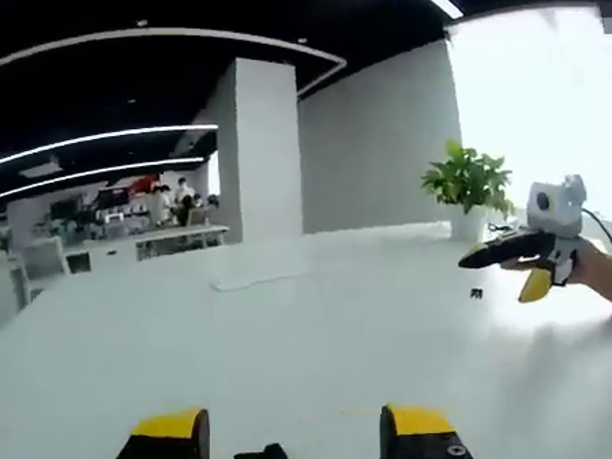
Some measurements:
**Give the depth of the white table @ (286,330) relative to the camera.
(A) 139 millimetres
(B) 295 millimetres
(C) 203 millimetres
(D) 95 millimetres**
(B)

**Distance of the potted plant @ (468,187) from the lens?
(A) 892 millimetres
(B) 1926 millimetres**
(A)

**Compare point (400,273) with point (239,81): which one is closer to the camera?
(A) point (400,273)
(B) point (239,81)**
(A)

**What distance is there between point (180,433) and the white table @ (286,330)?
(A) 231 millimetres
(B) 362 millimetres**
(A)

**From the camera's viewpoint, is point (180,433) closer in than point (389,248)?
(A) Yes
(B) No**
(A)

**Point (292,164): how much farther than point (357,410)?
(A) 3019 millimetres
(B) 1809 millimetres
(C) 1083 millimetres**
(A)

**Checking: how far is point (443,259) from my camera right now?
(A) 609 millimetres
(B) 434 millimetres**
(A)

